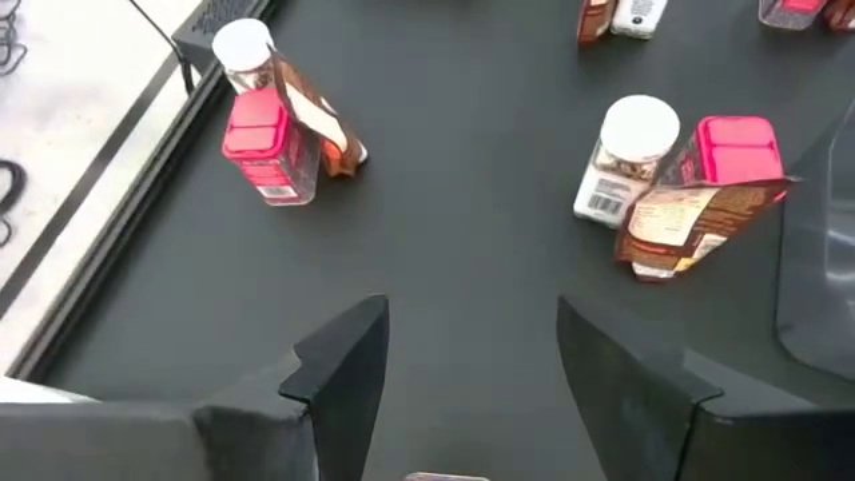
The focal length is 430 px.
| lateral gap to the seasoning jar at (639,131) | Right: 12 cm |
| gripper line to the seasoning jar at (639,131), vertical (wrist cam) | Up: 3 cm |
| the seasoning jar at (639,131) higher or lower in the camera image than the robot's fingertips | Higher |
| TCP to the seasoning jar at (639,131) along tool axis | 19 cm |
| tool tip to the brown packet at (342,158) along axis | 28 cm |
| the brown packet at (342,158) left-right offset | Left: 9 cm |
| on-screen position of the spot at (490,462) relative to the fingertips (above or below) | Below |
